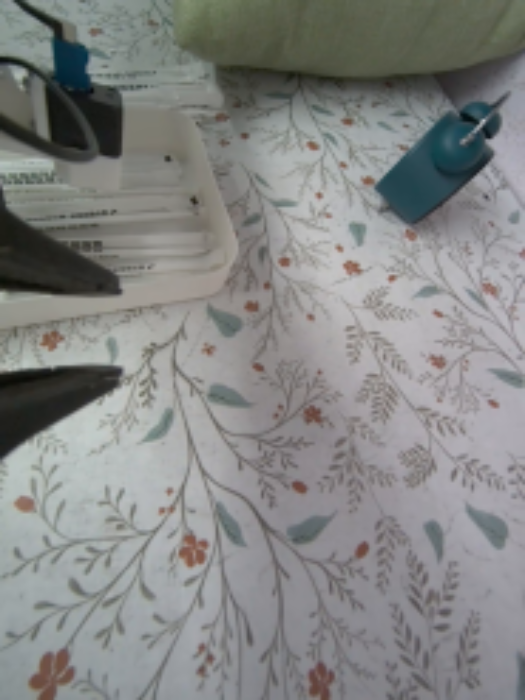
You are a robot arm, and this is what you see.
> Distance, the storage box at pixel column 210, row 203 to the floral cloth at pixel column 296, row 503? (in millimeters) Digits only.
245
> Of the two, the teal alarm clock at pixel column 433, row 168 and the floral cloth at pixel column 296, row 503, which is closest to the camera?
floral cloth
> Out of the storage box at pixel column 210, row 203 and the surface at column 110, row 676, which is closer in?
surface at column 110, row 676
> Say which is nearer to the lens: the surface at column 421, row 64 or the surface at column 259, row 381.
surface at column 259, row 381
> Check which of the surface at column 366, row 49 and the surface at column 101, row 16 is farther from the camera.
surface at column 101, row 16
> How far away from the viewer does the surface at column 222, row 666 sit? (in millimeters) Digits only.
167
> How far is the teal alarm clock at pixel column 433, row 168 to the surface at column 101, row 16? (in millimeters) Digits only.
466
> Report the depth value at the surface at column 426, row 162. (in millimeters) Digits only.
243
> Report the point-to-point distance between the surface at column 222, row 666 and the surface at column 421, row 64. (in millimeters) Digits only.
610
